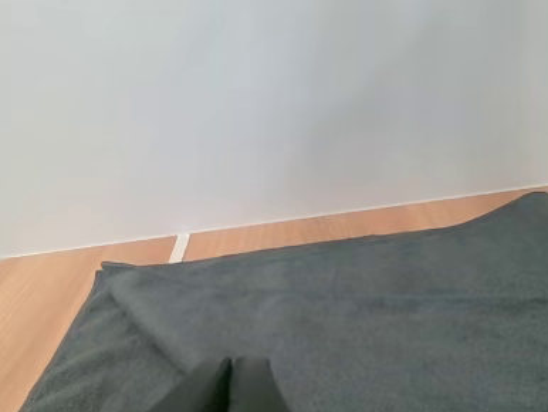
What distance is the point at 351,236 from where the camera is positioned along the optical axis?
45.3cm

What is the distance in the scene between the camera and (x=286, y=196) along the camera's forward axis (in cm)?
49.0

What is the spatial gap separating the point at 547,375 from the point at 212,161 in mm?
307

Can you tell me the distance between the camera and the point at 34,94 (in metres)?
0.459

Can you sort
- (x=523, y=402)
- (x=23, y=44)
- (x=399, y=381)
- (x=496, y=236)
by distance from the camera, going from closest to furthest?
(x=523, y=402) → (x=399, y=381) → (x=496, y=236) → (x=23, y=44)

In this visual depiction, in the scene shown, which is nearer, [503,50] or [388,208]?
[503,50]

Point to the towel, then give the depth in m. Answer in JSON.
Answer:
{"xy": [396, 358], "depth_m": 0.309}

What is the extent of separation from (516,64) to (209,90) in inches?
9.46

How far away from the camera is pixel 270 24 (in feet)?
1.390

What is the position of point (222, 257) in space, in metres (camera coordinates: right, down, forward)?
(-0.042, 0.043, 0.452)

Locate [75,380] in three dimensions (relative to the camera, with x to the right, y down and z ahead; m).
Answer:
(-0.125, 0.110, 0.346)

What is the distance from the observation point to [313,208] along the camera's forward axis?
19.37 inches

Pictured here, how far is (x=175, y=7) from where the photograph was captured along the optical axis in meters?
0.422

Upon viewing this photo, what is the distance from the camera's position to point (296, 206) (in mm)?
493

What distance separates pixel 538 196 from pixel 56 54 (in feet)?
1.275

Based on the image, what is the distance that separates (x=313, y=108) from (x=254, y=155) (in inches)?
2.50

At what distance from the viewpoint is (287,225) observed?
488 mm

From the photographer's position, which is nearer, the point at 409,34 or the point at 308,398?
the point at 308,398
